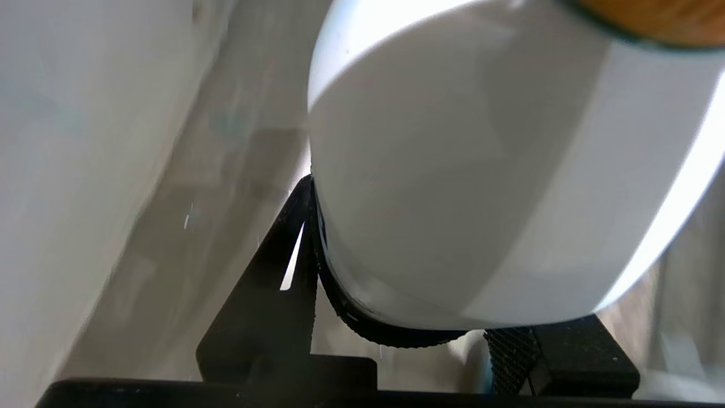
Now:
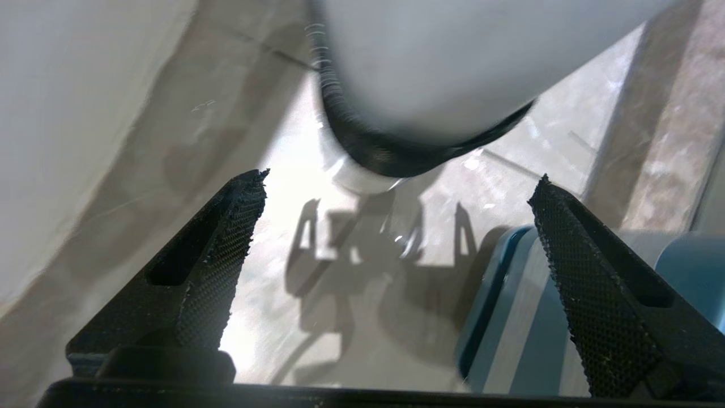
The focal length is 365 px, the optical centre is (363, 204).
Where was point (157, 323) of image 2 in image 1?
on the gripper
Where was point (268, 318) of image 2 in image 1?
out of view
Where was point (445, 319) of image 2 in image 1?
out of view
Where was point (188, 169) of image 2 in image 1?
[169, 310]
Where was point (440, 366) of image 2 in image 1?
out of view
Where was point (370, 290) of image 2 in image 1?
out of view
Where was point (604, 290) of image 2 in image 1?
on the gripper
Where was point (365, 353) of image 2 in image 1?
out of view
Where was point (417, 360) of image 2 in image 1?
out of view
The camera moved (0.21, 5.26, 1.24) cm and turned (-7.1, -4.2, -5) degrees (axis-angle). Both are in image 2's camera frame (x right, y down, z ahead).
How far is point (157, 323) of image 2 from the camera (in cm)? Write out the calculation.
In image 1: it moves with the camera, so can't triangulate
Estimated depth ≈ 6.6 cm
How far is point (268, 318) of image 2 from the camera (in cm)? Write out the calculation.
In image 1: out of view, so can't triangulate
Estimated depth ≈ 23.6 cm
